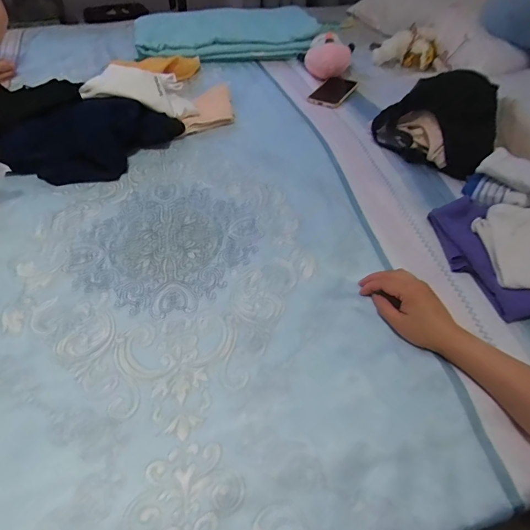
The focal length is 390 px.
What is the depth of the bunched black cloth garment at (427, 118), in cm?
75.6
